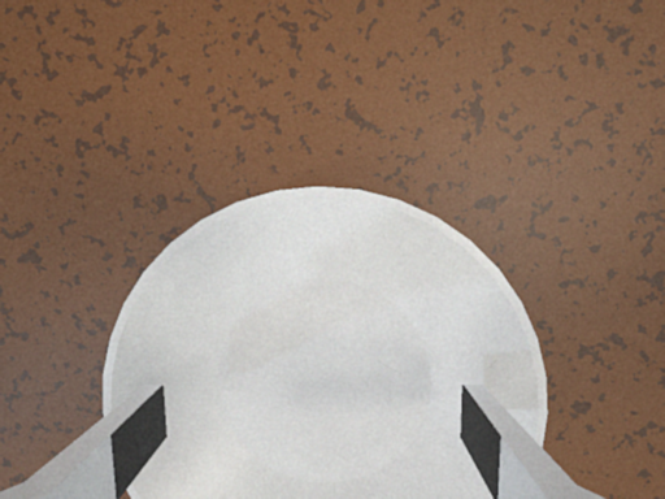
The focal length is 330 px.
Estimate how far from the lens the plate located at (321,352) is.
13.8cm.
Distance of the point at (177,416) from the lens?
13.4cm.
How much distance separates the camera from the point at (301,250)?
12.7cm.
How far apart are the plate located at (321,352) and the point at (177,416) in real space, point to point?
6.3cm.
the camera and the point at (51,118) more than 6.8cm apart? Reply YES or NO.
YES.
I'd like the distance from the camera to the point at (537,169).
13.2cm.
